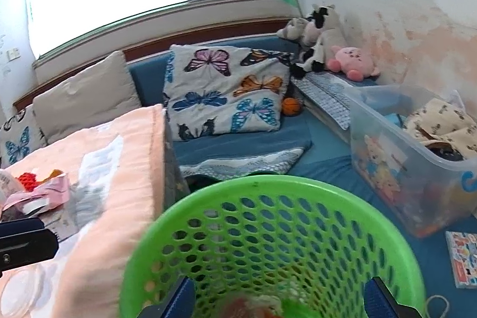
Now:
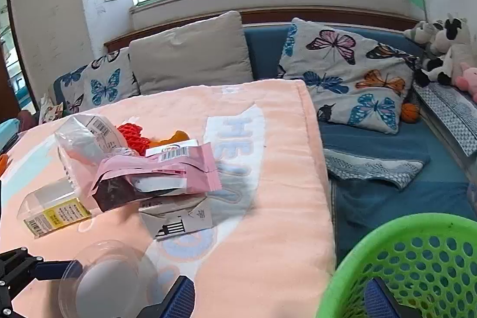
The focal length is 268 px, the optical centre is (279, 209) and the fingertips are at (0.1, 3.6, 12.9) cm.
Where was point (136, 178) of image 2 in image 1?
[21, 205]
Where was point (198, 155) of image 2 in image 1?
[59, 181]
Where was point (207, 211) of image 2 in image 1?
[70, 220]
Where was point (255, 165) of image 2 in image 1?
[108, 182]
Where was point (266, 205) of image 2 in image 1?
[110, 207]
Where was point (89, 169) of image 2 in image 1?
out of view
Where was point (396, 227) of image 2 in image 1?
[197, 197]
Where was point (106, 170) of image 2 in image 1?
[5, 204]
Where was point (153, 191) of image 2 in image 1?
[31, 211]
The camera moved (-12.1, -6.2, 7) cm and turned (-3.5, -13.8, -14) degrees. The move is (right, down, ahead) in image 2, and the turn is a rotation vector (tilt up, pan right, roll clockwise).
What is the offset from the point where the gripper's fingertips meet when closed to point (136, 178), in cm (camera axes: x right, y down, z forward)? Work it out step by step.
Same point in image 1: (21, 205)
Lens distortion: too large to triangulate
Depth by eye: about 20.1 cm
Right of the camera: about -12.0 cm
Down from the camera: about -2.6 cm
From the fingertips = (right, down, depth) - fingertips = (-12.0, -2.6, 20.1) - (0.1, 3.6, 12.9) = (-12.1, -6.2, 7.2) cm
Between the fingers? no
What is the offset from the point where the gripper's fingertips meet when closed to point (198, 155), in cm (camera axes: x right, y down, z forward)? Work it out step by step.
Same point in image 1: (59, 181)
Lens distortion: too large to triangulate
Depth by eye: about 24.0 cm
Right of the camera: about -7.7 cm
Down from the camera: about -5.2 cm
From the fingertips = (right, down, depth) - fingertips = (-7.7, -5.2, 24.0) - (0.1, 3.6, 12.9) = (-7.8, -8.8, 11.1) cm
Between the fingers? no
